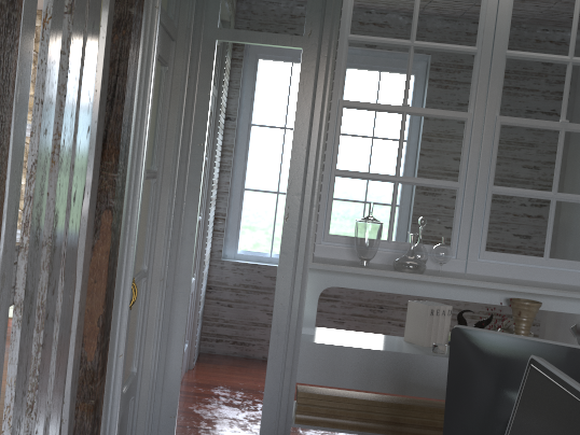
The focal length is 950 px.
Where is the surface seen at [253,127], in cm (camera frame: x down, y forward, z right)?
(-76, 808, -31)

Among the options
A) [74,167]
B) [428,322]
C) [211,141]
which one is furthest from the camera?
[211,141]

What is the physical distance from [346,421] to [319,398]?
0.50 ft

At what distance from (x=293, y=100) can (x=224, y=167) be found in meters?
0.82

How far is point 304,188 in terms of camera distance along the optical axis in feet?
13.7

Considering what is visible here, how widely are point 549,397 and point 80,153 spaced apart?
121 centimetres

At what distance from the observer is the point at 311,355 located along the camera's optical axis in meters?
4.24

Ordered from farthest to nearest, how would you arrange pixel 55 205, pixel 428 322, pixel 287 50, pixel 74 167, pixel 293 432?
pixel 287 50 → pixel 293 432 → pixel 428 322 → pixel 74 167 → pixel 55 205

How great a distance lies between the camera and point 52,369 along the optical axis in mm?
2224

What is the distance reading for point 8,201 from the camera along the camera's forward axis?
5.42 ft

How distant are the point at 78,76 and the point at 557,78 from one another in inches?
118

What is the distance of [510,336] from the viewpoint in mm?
2636

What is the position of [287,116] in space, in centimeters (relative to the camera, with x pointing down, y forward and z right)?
(-85, 806, -3)

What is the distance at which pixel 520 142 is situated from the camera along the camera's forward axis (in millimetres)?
4565

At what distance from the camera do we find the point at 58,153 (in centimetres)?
202

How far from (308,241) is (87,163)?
1.88 metres

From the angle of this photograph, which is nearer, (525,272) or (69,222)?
(69,222)

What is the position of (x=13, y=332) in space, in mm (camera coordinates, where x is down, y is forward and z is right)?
(226, 1840, -543)

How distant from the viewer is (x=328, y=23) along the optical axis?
4140 millimetres

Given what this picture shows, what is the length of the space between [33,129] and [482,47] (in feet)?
10.1

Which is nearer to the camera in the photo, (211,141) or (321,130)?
(321,130)

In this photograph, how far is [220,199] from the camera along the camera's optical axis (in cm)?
795

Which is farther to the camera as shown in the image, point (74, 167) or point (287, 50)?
point (287, 50)
